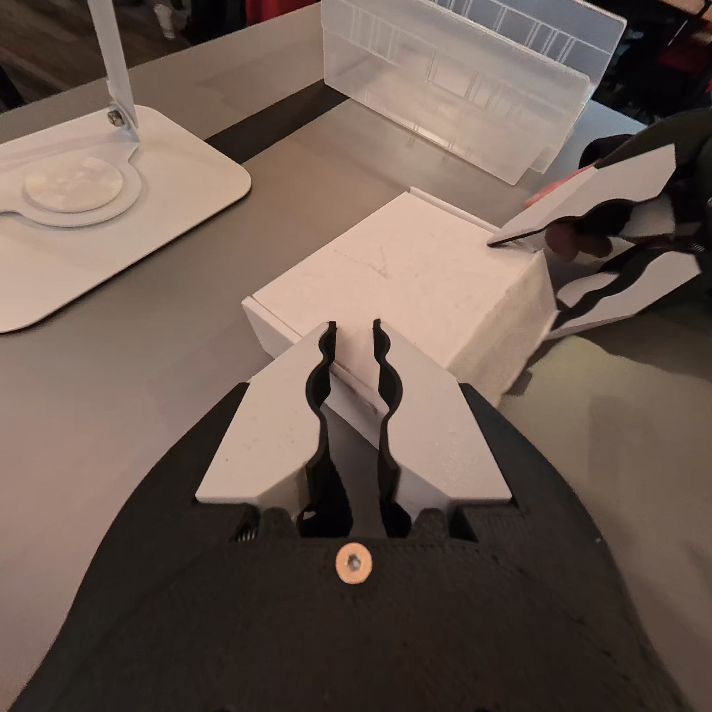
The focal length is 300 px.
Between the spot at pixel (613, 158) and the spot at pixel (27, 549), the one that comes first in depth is the spot at pixel (27, 549).
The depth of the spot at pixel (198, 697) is 0.04 m.
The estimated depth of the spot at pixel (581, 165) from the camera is 0.22 m.
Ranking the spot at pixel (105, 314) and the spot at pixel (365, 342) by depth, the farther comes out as the spot at pixel (105, 314).
